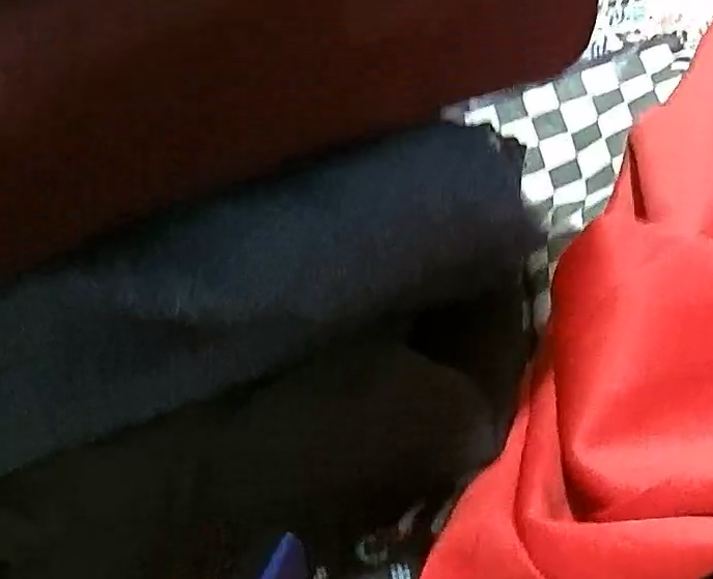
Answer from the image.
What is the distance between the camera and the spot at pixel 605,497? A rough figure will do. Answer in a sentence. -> From where the picture was taken, the spot at pixel 605,497 is about 0.10 m away.
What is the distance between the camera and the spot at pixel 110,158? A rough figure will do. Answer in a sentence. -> From where the picture was taken, the spot at pixel 110,158 is about 0.09 m away.
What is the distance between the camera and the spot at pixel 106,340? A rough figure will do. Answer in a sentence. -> From where the picture was taken, the spot at pixel 106,340 is about 0.11 m away.
